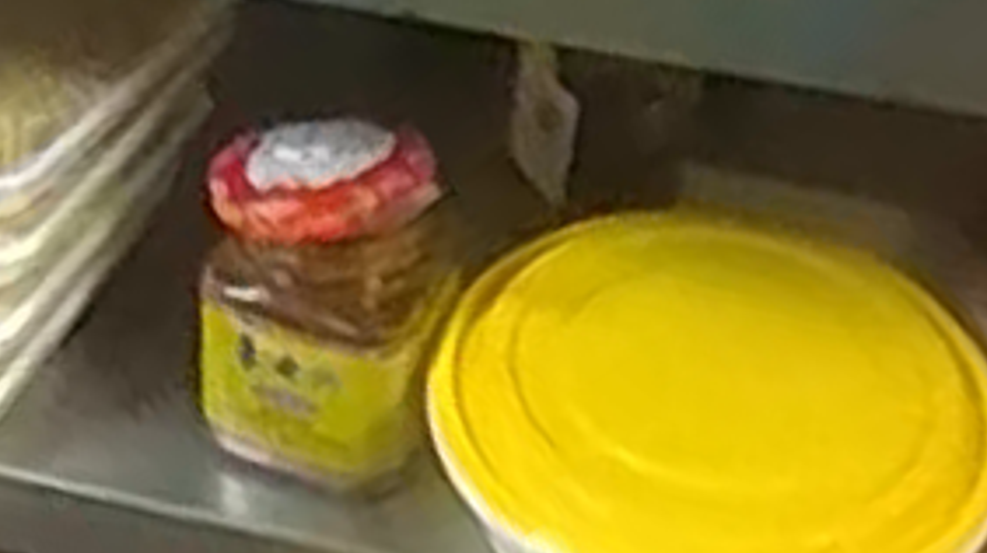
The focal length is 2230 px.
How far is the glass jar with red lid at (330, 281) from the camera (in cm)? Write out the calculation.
Opposite edges: (332, 118), (334, 488)
True span: about 11.8 cm
Apparent span = sqrt((334 - 332)^2 + (488 - 118)^2) = 370 px
Depth = focal length * true span / apparent span = 2230 * 11.8 / 370 = 71.1 cm
